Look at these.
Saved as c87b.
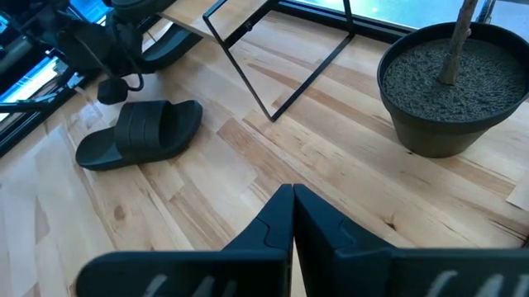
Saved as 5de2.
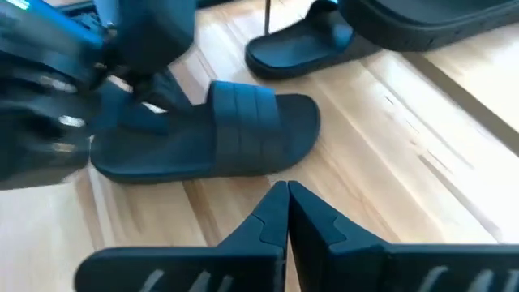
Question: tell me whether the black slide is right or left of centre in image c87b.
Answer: left

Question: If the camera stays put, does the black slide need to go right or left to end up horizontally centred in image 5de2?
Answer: left

